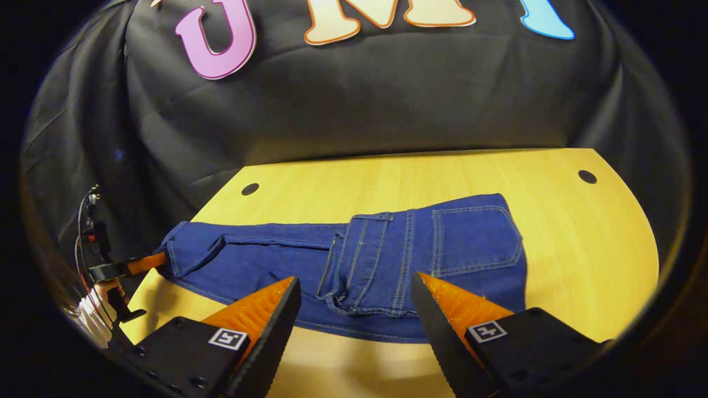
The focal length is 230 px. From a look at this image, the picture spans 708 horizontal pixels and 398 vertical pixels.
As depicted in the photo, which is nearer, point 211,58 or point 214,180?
point 211,58

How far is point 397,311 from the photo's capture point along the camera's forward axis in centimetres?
21.6

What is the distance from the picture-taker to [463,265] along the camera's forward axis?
0.744 ft

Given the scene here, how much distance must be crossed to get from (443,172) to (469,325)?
438 mm

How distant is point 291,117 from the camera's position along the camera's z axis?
20.58 inches

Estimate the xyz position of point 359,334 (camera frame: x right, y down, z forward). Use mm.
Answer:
(7, 183, 218)

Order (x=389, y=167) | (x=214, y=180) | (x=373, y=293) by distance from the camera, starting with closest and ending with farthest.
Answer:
1. (x=373, y=293)
2. (x=389, y=167)
3. (x=214, y=180)

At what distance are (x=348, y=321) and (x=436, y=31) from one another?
586 mm

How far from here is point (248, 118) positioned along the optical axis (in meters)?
0.539

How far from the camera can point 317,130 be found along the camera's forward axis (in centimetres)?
54.4

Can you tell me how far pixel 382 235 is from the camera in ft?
1.033

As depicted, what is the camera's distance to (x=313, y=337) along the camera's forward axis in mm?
225

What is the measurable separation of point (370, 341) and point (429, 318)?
0.500 ft

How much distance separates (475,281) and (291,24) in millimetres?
621

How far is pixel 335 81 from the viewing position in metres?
0.436

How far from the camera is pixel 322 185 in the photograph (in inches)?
20.96

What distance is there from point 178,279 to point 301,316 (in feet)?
0.960

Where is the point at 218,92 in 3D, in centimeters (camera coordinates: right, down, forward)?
(-38.8, -33.6, 47.9)

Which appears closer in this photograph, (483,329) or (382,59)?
(483,329)

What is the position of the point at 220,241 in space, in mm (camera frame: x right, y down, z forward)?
(-265, 101, 385)

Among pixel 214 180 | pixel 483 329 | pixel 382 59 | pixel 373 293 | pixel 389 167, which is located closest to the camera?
pixel 483 329

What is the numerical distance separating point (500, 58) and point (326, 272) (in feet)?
1.891
